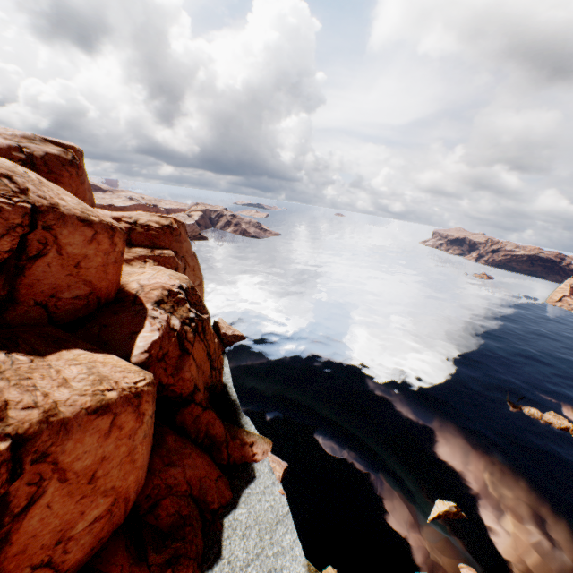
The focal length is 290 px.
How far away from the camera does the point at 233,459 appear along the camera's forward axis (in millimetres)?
28109

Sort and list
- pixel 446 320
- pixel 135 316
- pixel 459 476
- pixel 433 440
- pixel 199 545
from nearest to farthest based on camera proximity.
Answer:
pixel 199 545
pixel 135 316
pixel 459 476
pixel 433 440
pixel 446 320

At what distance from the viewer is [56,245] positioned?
2225 cm

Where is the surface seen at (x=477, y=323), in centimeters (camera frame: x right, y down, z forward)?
(5146, 1000, 7712)

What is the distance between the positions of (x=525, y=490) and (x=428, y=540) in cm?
1499

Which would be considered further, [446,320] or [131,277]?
[446,320]

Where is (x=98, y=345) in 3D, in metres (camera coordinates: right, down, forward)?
(-15.68, 4.88, 23.84)

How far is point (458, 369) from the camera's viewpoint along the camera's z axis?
53.5 metres

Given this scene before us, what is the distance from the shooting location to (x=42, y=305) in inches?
878

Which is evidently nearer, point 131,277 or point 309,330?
point 131,277

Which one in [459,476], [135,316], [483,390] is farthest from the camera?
[483,390]

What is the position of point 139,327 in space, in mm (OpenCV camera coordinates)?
(-12779, 3535, 24859)

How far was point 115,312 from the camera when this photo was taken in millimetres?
26703

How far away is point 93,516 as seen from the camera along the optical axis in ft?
54.0

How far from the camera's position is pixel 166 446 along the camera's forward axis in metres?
23.1

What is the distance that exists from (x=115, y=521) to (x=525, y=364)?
7275cm

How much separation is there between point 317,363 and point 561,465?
108ft

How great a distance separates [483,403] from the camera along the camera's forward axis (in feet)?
147

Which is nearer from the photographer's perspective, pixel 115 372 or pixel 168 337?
pixel 115 372

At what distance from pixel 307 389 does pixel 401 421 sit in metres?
13.3

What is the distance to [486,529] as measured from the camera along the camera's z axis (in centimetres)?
2691

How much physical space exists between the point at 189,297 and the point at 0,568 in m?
22.8

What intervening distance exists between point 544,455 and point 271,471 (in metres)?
35.4
